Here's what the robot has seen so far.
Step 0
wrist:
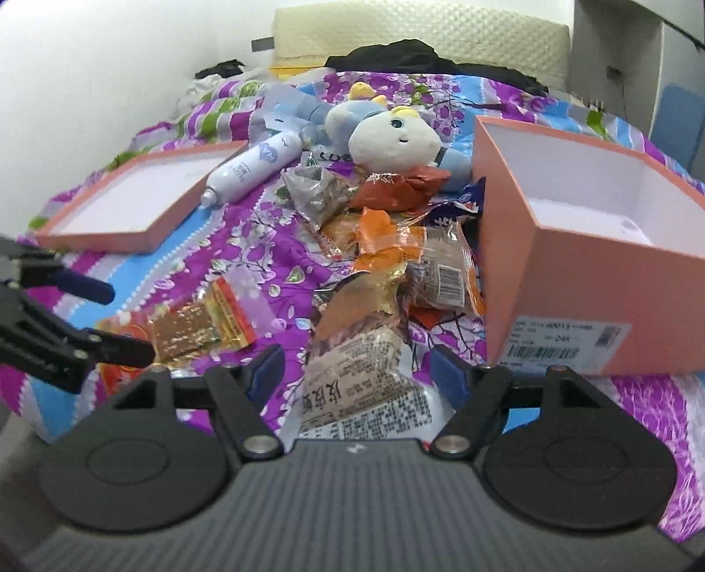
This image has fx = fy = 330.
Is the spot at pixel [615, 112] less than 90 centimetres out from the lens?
Nope.

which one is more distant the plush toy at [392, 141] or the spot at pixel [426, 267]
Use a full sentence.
Seen from the camera, of the plush toy at [392, 141] and the spot at pixel [426, 267] the further one is the plush toy at [392, 141].

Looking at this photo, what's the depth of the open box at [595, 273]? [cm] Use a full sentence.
The range from the camera to the open box at [595, 273] is 14.7 centimetres.

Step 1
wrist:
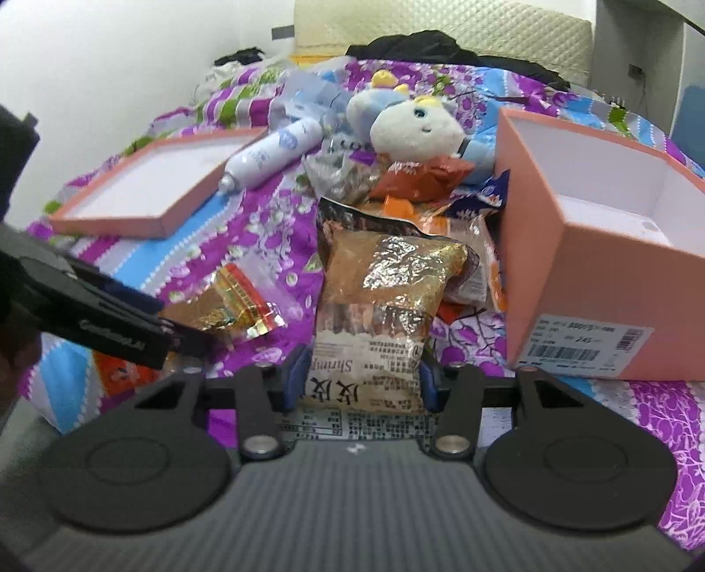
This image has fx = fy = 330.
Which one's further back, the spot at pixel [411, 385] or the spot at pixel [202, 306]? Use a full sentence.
Of the spot at pixel [411, 385] and the spot at pixel [202, 306], the one with the larger depth is the spot at pixel [202, 306].

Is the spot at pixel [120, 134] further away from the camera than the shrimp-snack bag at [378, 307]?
Yep.

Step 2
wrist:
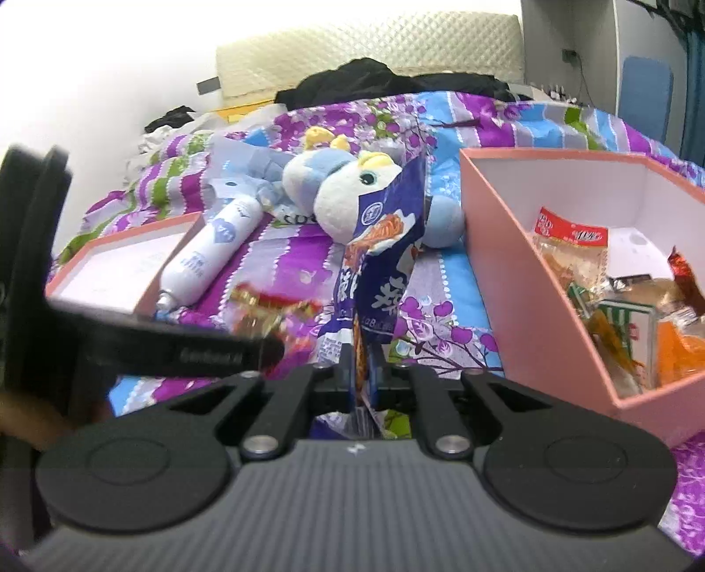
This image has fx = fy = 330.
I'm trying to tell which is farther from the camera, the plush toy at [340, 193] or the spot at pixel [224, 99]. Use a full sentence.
In terms of distance to the camera, between the plush toy at [340, 193] and the spot at pixel [224, 99] the larger belongs to the spot at pixel [224, 99].

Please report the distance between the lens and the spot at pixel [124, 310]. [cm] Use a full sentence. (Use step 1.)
As far as I can tell, the spot at pixel [124, 310] is 13.3 centimetres from the camera.

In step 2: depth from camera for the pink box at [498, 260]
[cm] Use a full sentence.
The pink box at [498, 260] is at a depth of 24.4 centimetres.

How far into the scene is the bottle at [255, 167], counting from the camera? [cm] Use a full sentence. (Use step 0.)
The scene depth at the bottle at [255, 167] is 46.2 centimetres.

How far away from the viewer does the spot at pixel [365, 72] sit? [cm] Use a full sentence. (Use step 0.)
The spot at pixel [365, 72] appears at a camera distance of 67.2 centimetres.

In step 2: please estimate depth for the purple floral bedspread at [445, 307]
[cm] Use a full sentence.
The purple floral bedspread at [445, 307] lies at roughly 31.7 centimetres from the camera.

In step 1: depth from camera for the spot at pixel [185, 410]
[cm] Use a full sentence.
Looking through the camera, the spot at pixel [185, 410] is about 6.3 centimetres away.

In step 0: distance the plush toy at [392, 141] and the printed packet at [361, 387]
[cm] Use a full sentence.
Taking depth into account, the plush toy at [392, 141] and the printed packet at [361, 387] are 33.8 centimetres apart.

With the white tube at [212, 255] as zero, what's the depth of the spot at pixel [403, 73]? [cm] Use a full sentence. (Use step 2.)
With the white tube at [212, 255] set to zero depth, the spot at pixel [403, 73] sits at 120.3 centimetres.

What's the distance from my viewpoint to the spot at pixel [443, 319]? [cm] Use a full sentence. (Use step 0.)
The spot at pixel [443, 319] appears at a camera distance of 25.6 centimetres.

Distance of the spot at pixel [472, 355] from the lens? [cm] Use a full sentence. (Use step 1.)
The camera is separated from the spot at pixel [472, 355] by 20.5 centimetres.

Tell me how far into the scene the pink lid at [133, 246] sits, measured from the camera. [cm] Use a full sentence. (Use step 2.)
The depth of the pink lid at [133, 246] is 53.4 centimetres.

